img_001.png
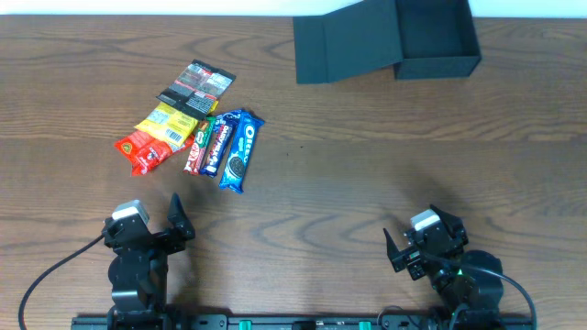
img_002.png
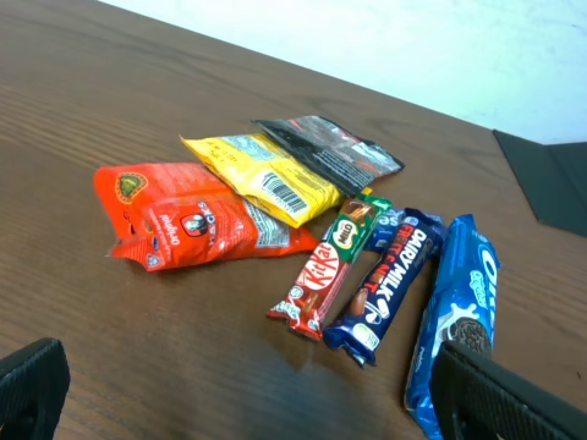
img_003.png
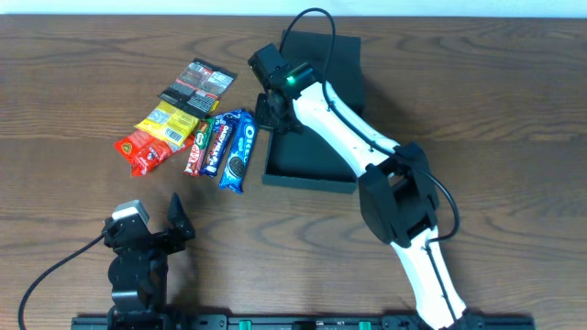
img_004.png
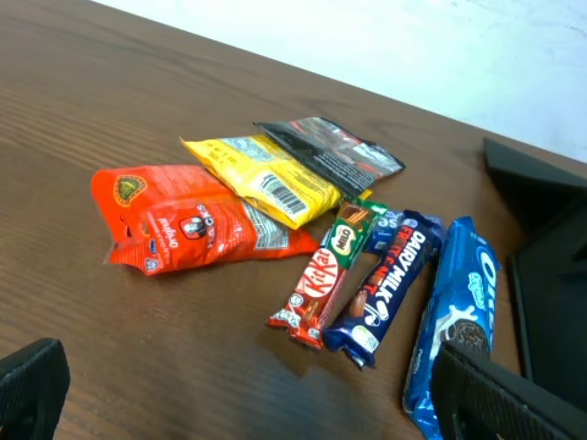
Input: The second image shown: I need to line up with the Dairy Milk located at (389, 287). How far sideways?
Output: 9.9 centimeters to the right.
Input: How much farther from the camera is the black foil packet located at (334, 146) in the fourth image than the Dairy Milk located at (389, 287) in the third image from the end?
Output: 13.1 centimeters.
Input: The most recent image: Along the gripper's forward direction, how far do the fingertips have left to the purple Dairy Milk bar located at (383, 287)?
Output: Approx. 15.4 centimeters.
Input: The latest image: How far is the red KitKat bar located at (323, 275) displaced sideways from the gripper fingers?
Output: 5.3 centimeters to the right.
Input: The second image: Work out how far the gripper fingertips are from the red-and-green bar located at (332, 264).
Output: Approx. 19.1 centimeters.
